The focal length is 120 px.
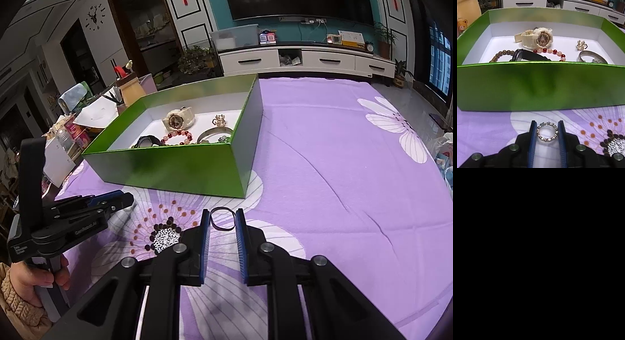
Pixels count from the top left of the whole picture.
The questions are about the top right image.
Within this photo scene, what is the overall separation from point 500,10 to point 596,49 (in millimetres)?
235

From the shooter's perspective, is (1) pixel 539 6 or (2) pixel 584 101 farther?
(1) pixel 539 6

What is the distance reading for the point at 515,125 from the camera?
0.13 m

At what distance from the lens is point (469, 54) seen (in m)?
0.17

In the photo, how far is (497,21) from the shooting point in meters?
0.24

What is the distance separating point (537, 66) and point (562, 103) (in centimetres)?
6.3

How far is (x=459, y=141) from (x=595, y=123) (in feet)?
0.55

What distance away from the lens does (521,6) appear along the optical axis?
145.0 centimetres

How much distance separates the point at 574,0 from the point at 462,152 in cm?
192.9

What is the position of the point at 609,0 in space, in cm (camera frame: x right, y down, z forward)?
(117.6, -151.9, 157.9)

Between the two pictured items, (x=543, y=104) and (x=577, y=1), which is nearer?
(x=543, y=104)

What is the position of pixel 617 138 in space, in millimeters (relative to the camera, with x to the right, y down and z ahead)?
(97, 68, 124)

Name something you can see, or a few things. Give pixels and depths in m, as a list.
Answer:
- tan bear-printed container [468,13]: 0.230 m

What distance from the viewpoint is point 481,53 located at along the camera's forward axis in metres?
0.21

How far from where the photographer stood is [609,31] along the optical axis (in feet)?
0.76

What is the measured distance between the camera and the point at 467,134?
11.9 cm

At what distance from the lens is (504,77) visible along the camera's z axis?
102 millimetres

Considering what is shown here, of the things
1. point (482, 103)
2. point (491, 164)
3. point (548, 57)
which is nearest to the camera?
point (491, 164)
